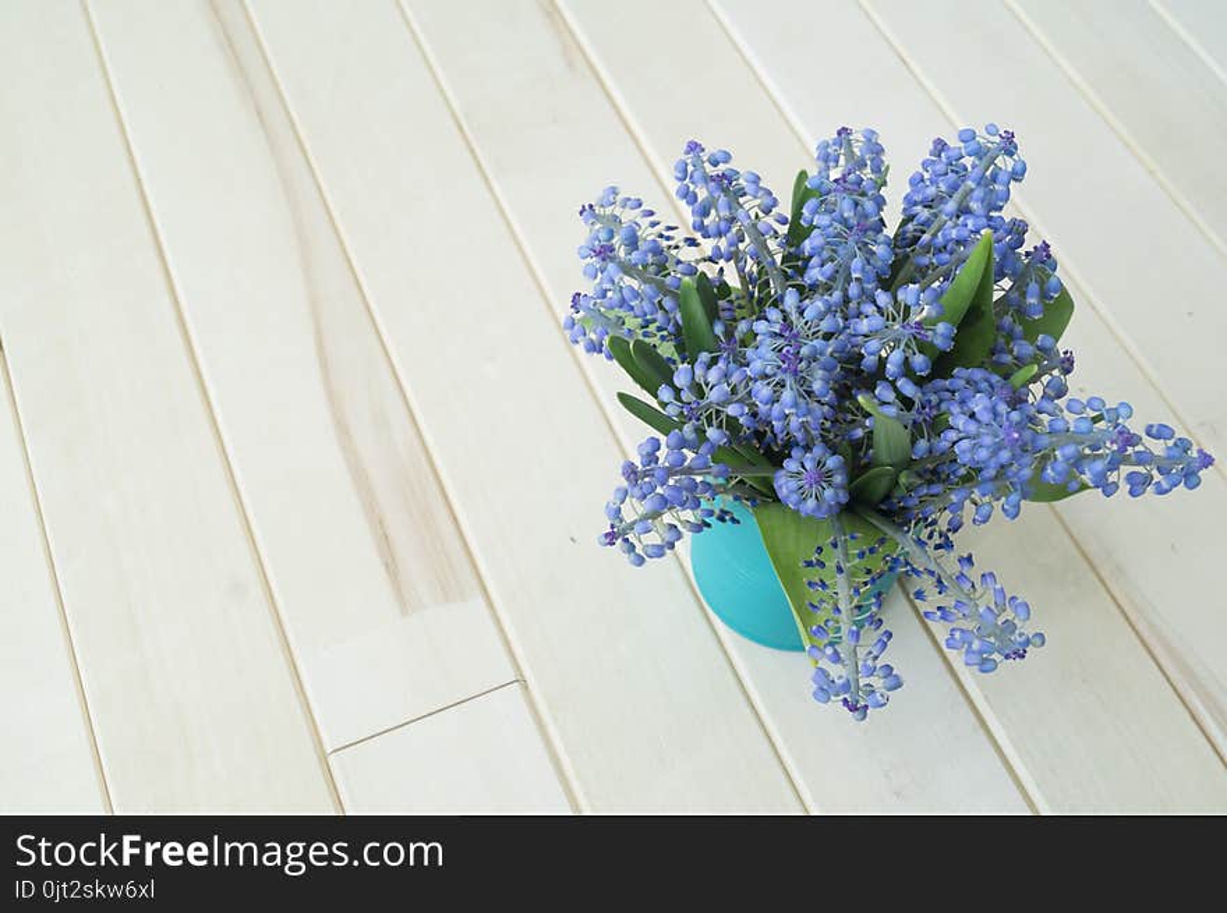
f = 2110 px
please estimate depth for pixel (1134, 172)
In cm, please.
107.3 cm.
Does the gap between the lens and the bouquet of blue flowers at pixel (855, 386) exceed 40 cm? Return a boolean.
True
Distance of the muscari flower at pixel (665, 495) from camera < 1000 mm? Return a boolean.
True
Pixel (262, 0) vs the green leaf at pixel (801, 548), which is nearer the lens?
The green leaf at pixel (801, 548).
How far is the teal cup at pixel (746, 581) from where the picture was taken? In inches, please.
34.4 in.
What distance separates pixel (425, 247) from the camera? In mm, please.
1042 mm.
